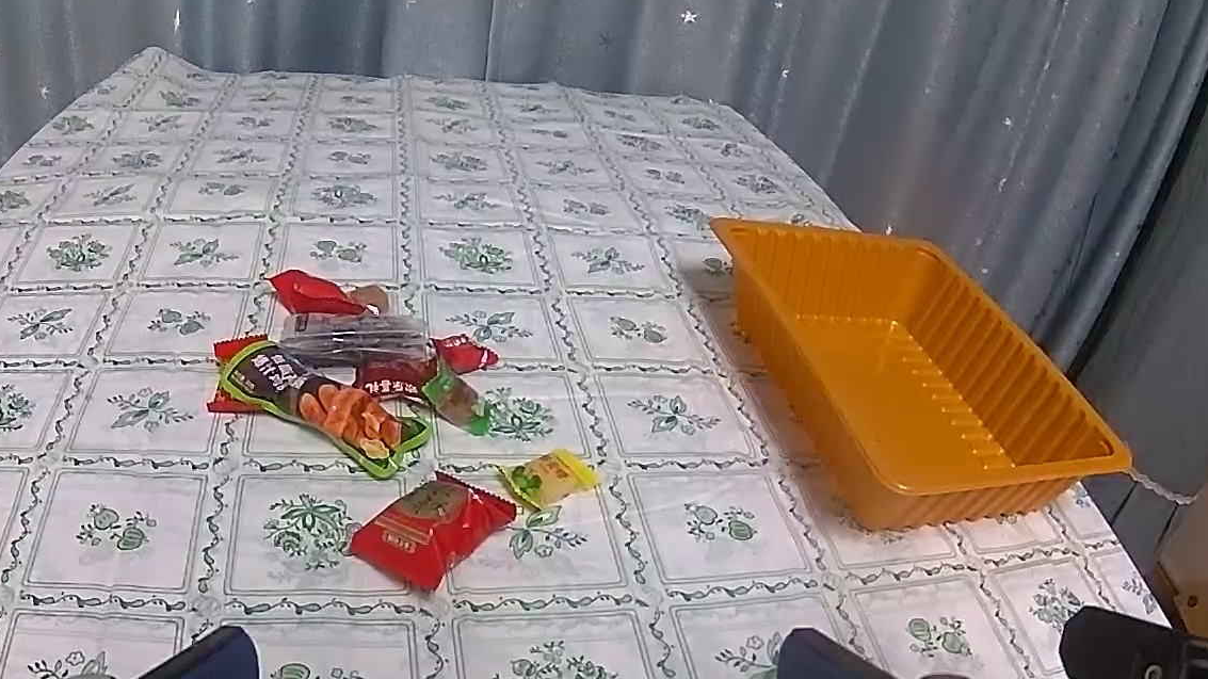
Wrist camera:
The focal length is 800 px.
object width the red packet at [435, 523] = 4 cm
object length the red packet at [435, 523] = 6 cm
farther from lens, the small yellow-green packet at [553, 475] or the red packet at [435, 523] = The small yellow-green packet
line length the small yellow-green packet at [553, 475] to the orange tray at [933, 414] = 30 cm
